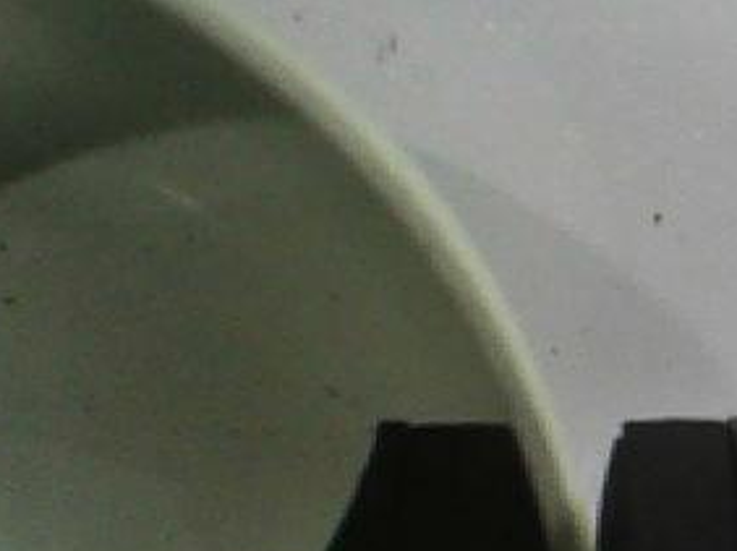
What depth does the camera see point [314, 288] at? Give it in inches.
6.0 in, roughly.
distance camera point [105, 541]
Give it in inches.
Depth: 6.5 in.
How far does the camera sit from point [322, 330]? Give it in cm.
Point [322, 330] sits about 15.4 cm away.
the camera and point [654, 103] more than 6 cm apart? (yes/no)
Yes
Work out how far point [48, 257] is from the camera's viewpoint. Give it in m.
About 0.159 m from the camera.
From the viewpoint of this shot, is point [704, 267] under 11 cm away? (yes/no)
No
